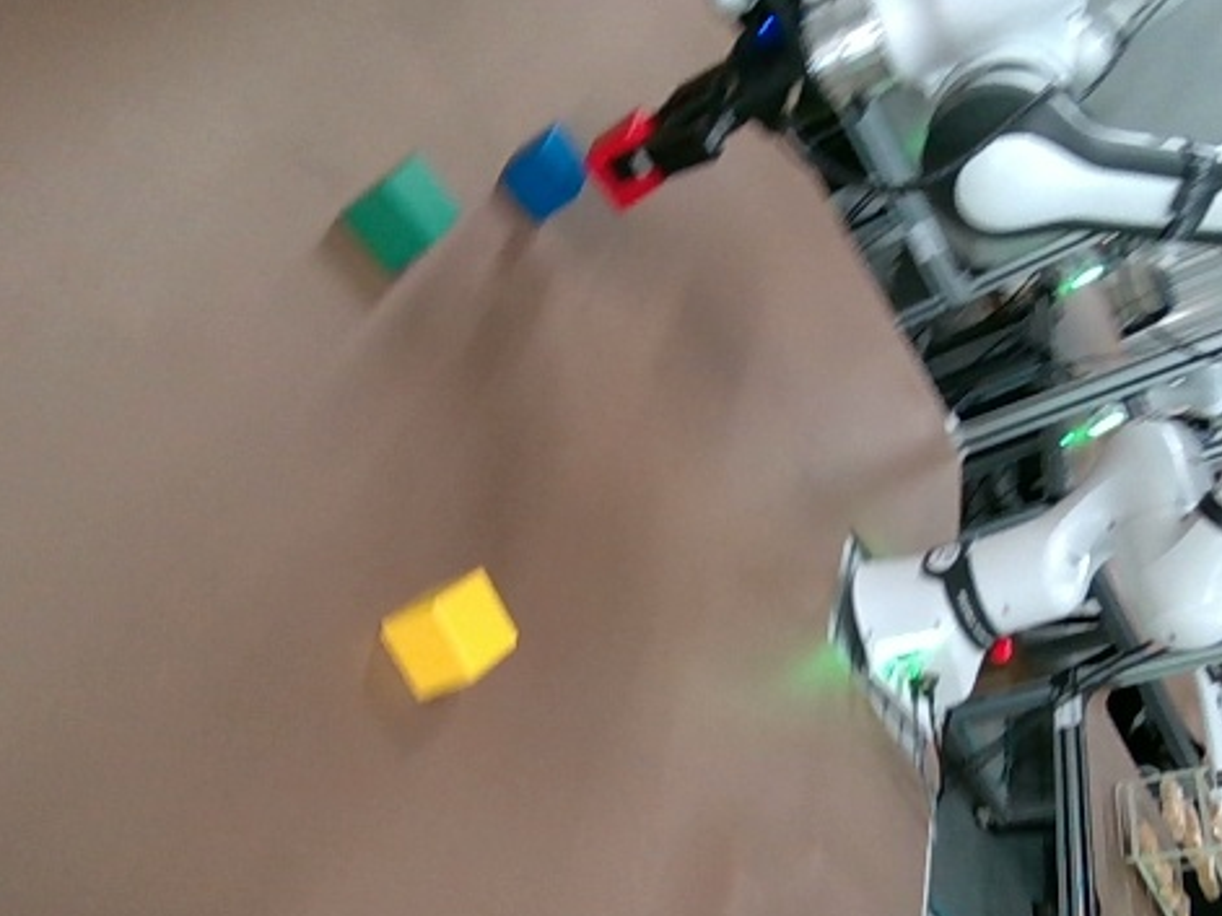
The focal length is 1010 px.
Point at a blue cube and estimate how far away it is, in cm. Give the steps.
Position in the image: (543, 177)
Endpoints: (514, 199), (580, 149)
Apparent span = sqrt((580 - 514)^2 + (199 - 149)^2) = 83 px
Real span: about 6.9 cm
Distance from the camera = focal length * real span / apparent span = 1010 * 6.9 / 83 = 84.0 cm
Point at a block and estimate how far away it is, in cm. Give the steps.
Position in the image: (452, 637)
Endpoints: (398, 666), (506, 610)
Apparent span = sqrt((506 - 398)^2 + (666 - 610)^2) = 122 px
Real span: about 7.1 cm
Distance from the camera = focal length * real span / apparent span = 1010 * 7.1 / 122 = 58.8 cm
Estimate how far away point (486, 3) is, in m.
0.94
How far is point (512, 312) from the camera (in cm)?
81.1
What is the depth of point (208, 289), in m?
0.57
